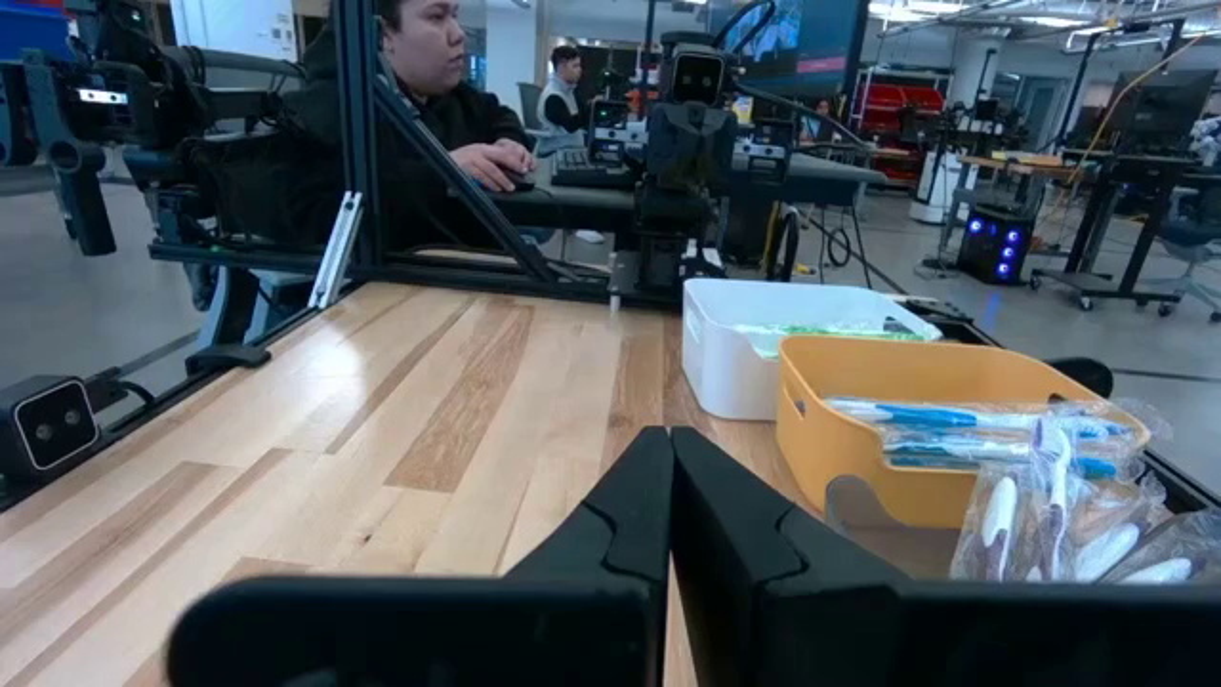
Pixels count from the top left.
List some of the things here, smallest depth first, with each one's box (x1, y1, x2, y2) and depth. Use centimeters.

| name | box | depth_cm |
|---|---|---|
| wrapped toothbrush | [1015, 416, 1087, 582] | 26.6 |
| wrapped toothbrush | [950, 464, 1028, 582] | 28.0 |
| wrapped toothbrush | [1101, 510, 1221, 586] | 28.1 |
| wrapped toothbrush | [1068, 475, 1169, 584] | 29.4 |
| wrapped toothbrush | [826, 397, 1139, 441] | 35.7 |
| black camera | [0, 376, 99, 483] | 35.7 |
| yellow plastic bin | [776, 336, 1105, 529] | 38.0 |
| wrapped toothbrush | [883, 429, 1129, 479] | 39.2 |
| white plastic bin | [683, 279, 942, 420] | 49.0 |
| computer monitor | [708, 0, 868, 97] | 97.1 |
| computer monitor | [1105, 69, 1217, 151] | 385.2 |
| black computer tower | [958, 206, 1034, 284] | 452.5 |

